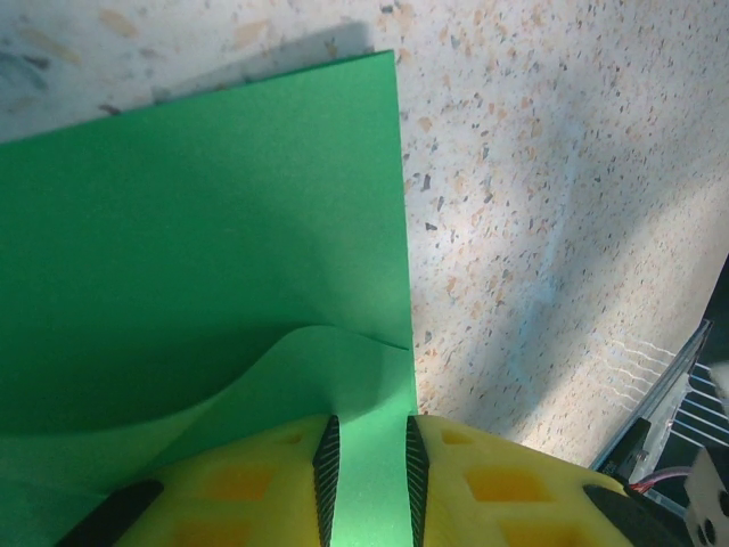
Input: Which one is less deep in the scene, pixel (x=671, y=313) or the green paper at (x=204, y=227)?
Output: the green paper at (x=204, y=227)
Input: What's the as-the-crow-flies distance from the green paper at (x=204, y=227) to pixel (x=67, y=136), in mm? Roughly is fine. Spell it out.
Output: eighteen millimetres
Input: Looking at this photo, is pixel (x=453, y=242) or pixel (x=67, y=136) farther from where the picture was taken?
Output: pixel (x=453, y=242)
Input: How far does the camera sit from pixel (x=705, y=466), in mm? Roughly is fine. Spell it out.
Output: one hundred thirty millimetres
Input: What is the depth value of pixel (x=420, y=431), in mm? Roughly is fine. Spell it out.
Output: eighty millimetres
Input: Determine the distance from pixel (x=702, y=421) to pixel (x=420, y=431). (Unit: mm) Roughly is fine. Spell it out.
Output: six hundred fifty-five millimetres
